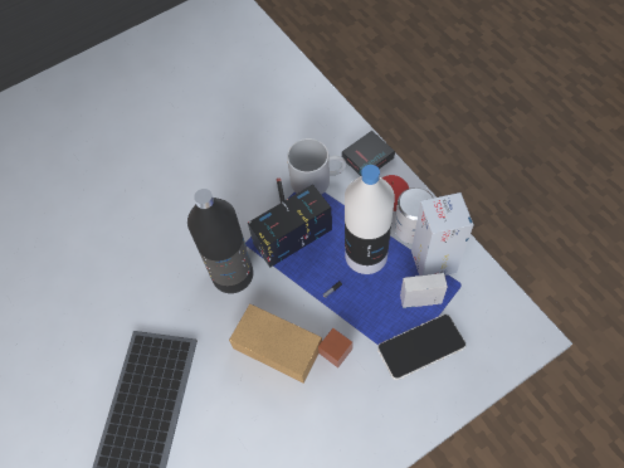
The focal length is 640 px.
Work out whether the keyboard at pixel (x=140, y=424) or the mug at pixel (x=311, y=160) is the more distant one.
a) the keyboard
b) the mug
b

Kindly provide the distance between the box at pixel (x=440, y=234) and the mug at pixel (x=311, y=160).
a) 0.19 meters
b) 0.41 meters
b

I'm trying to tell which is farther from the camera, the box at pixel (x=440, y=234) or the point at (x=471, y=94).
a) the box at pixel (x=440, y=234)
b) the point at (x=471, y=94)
b

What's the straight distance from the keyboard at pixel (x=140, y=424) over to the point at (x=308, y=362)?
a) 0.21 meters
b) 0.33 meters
b

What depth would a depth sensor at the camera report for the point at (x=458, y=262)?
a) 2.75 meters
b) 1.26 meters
b

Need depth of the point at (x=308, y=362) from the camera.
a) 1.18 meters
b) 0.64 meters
a

